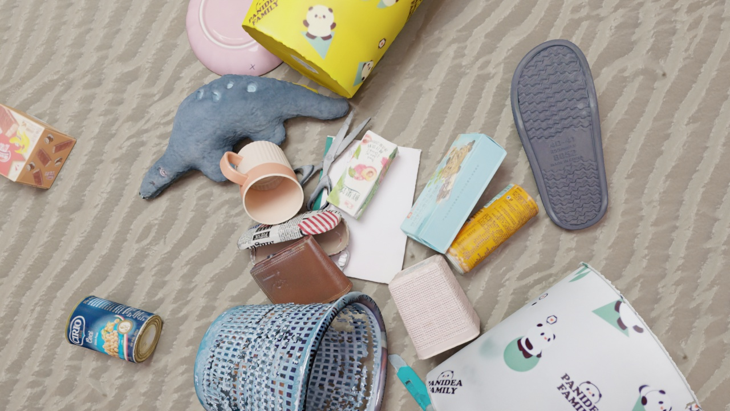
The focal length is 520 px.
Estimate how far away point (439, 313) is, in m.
0.678
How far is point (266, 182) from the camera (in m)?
0.705
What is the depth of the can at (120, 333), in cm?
77.8
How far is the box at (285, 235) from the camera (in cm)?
75.8
